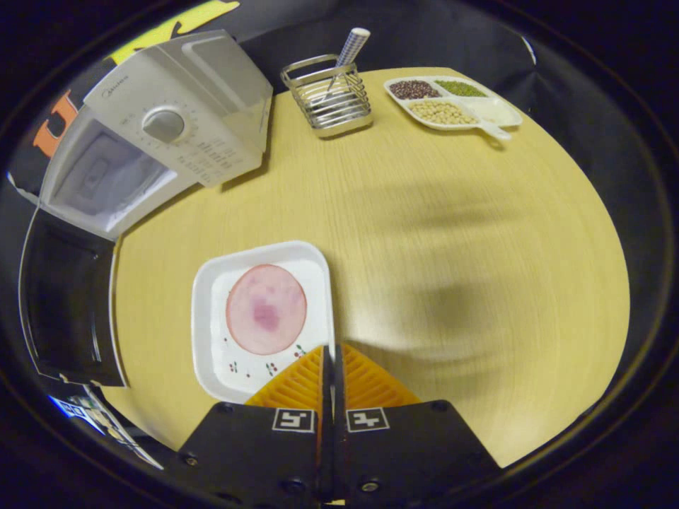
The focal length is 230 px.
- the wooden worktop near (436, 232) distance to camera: 17.2 centimeters
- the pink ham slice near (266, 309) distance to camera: 17.1 centimeters
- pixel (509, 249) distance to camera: 14.9 centimeters
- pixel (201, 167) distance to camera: 20.1 centimeters
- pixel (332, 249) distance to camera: 19.2 centimeters
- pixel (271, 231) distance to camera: 21.7 centimeters
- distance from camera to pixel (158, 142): 14.1 centimeters
